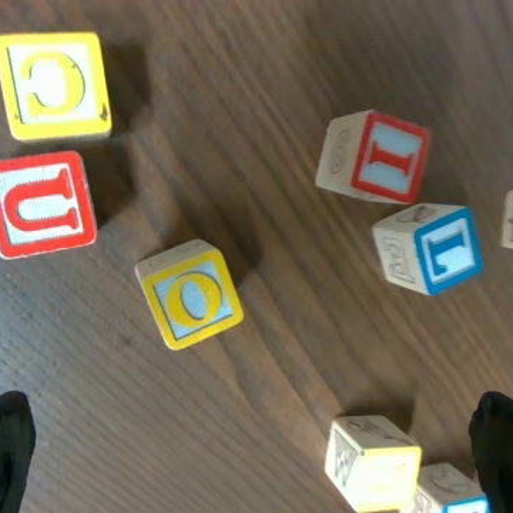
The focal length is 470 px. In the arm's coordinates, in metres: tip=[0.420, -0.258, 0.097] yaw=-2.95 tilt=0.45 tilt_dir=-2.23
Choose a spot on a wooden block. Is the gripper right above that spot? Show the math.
Wooden block: at (183, 277)
Where the gripper would land: (175, 320)
Offset right in the image ~ 0.003 m
Offset up in the image ~ 0.015 m
Image right, in the arm's axes = (cos(yaw), sin(yaw)) = (cos(-2.95), sin(-2.95)) = (-0.982, -0.190)
Image up, in the arm's axes = (-sin(yaw), cos(yaw)) = (0.190, -0.982)
Move = offset right * image right + offset up * image up = 0.003 * (-0.982, -0.190) + 0.015 * (0.190, -0.982) = (0.000, -0.015) m
Goal = tip + move = (0.420, -0.258) + (0.000, -0.015) = (0.420, -0.273) m
Length of the move = sqrt(0.000**2 + (-0.015)**2) = 0.015 m
Lined up (within 0.02 m)? 0.015 < 0.02, so yes
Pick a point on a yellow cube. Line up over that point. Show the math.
Yellow cube: at (50, 63)
Where the gripper would land: (175, 320)
Offset right in the image ~ -0.037 m
Offset up in the image ~ 0.083 m
Image right, in the arm's axes = (cos(yaw), sin(yaw)) = (cos(-2.95), sin(-2.95)) = (-0.982, -0.190)
Image up, in the arm's axes = (-sin(yaw), cos(yaw)) = (0.190, -0.982)
Move = offset right * image right + offset up * image up = -0.037 * (-0.982, -0.190) + 0.083 * (0.190, -0.982) = (0.052, -0.074) m
Goal = tip + move = (0.420, -0.258) + (0.052, -0.074) = (0.472, -0.332) m
Length of the move = sqrt(0.052**2 + (-0.074)**2) = 0.090 m
Lined up before moving (within 0.02 m)? 0.090 >= 0.02, so no
